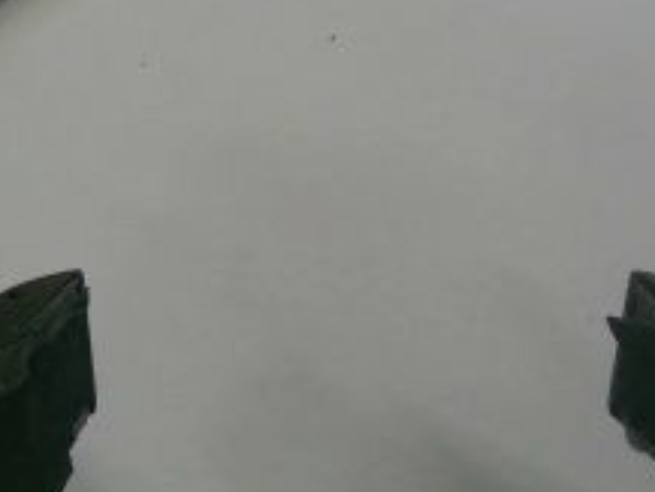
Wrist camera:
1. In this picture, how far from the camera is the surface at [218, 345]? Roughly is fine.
Approx. 0.14 m
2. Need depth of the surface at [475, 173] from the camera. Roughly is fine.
Approx. 0.17 m
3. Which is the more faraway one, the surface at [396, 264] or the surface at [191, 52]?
The surface at [191, 52]
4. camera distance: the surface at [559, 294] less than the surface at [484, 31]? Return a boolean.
True
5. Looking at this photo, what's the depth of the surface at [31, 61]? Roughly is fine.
Approx. 0.19 m
